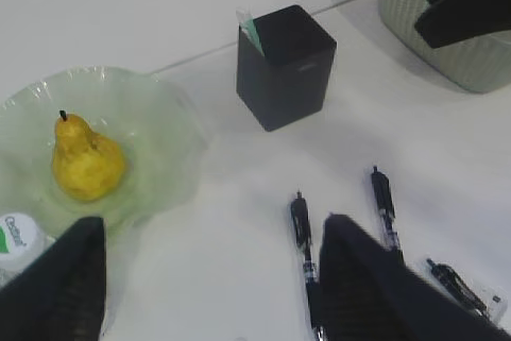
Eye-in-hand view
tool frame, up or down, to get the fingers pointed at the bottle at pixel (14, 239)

down

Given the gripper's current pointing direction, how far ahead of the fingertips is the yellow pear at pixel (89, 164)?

33.5cm

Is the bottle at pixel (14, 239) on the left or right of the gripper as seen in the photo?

left

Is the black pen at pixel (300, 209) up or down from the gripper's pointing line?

down

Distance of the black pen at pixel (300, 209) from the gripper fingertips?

40.1cm

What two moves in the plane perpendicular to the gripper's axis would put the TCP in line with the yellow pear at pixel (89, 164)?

left by 10.9cm, down by 14.4cm

